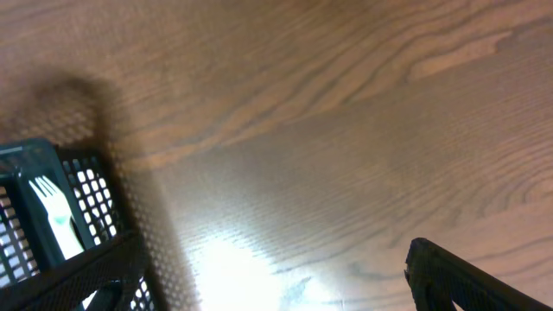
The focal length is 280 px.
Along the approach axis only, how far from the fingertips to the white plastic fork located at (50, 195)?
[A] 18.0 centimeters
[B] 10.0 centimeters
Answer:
A
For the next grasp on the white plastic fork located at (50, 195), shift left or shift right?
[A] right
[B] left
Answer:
B
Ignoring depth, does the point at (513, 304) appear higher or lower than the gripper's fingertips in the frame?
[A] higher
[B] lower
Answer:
B
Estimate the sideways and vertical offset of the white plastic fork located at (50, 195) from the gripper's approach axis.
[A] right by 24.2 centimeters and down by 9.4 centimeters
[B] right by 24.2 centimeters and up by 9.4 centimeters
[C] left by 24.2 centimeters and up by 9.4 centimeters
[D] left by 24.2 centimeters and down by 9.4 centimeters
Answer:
D
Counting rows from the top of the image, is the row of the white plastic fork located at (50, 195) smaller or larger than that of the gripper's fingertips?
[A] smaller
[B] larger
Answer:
A
